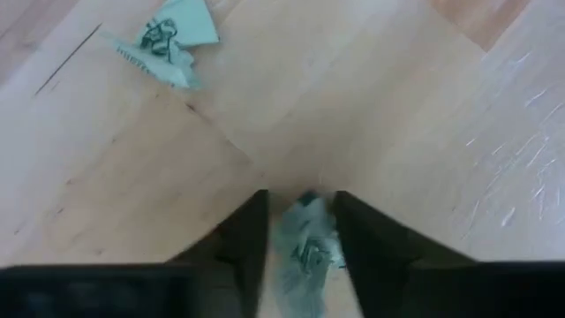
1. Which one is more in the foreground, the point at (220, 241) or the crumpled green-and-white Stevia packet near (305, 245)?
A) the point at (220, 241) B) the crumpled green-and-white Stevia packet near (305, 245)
A) the point at (220, 241)
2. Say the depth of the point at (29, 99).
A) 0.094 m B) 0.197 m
A) 0.094 m
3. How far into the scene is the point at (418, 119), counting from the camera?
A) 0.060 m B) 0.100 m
B) 0.100 m
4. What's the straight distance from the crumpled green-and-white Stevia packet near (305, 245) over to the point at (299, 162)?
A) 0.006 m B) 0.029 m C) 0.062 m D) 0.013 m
B) 0.029 m
